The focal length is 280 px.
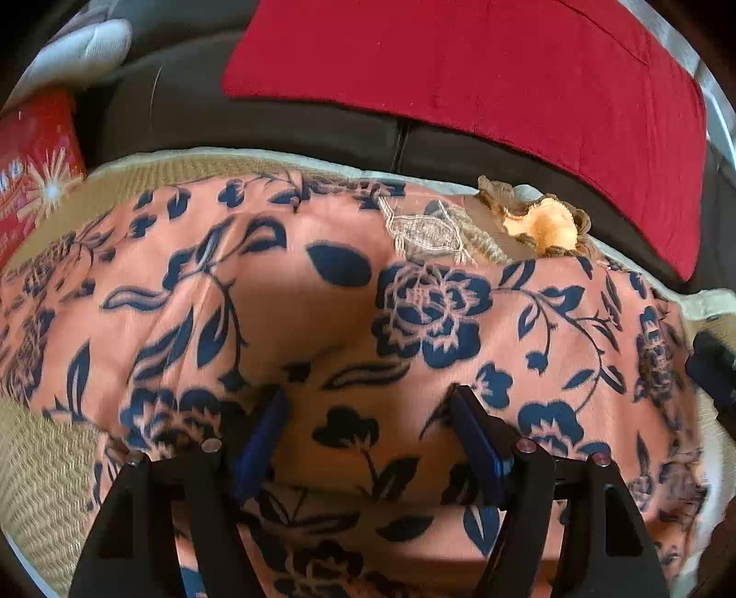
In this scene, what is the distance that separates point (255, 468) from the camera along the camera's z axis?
7.3 cm

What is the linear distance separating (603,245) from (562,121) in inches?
6.84

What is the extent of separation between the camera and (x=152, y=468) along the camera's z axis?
2.41 inches

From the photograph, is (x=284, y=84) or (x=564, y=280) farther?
(x=284, y=84)

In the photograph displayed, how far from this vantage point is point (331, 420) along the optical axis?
102 mm

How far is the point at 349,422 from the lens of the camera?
0.103 meters

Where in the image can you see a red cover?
(460, 69)

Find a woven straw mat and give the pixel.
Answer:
[41, 487]

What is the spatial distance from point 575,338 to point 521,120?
0.265 metres

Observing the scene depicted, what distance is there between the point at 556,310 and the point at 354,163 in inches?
10.13

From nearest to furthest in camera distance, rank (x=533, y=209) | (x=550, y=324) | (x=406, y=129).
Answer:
1. (x=550, y=324)
2. (x=533, y=209)
3. (x=406, y=129)

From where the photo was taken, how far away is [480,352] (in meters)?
0.118

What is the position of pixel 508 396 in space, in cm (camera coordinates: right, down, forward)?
(6.2, 3.6, 11.2)

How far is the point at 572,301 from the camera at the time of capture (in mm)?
138

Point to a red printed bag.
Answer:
[36,166]

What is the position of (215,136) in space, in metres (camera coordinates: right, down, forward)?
(-0.184, -0.215, 0.254)

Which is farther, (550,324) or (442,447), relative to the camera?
(550,324)

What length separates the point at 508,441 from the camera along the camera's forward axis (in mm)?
75

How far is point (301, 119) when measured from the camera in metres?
0.252

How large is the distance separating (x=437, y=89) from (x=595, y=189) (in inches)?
9.48

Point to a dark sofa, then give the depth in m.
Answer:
[275,115], 0.247 m
